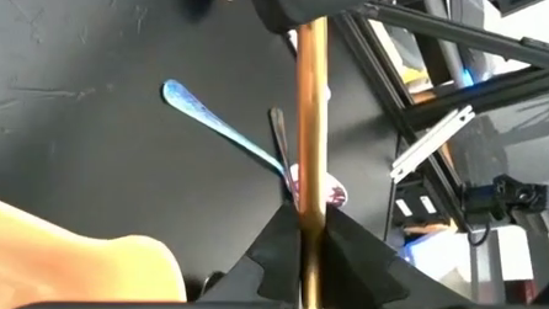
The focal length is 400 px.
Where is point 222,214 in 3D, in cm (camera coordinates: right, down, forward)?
(-3.9, 4.5, 29.8)

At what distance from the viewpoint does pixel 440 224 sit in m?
0.748

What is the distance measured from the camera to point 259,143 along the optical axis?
1.160ft

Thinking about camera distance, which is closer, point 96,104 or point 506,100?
point 96,104

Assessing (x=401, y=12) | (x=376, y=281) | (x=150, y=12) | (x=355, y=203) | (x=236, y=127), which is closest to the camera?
(x=376, y=281)

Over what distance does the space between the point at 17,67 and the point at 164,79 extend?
97 mm

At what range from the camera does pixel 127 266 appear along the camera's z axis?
0.165 m

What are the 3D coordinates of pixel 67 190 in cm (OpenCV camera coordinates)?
(-11.3, 1.9, 21.4)

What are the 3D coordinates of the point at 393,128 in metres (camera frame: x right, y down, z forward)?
(0.184, -0.040, 0.623)

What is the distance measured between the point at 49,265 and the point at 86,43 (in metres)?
0.140

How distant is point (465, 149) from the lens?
4.154 ft

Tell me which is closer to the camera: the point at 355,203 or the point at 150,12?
the point at 150,12

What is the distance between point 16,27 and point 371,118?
17.54 inches

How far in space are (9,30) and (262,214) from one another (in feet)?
0.710

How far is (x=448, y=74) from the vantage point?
30.89 inches

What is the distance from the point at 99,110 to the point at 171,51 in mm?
84

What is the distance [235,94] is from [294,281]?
29.4cm

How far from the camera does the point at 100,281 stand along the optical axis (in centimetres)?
17.6

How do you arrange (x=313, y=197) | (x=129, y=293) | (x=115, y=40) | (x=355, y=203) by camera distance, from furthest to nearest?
(x=355, y=203) → (x=115, y=40) → (x=129, y=293) → (x=313, y=197)

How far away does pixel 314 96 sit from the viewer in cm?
8.1

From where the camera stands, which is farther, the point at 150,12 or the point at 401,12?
the point at 401,12

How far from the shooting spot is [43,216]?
201 mm

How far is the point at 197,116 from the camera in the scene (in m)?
0.303
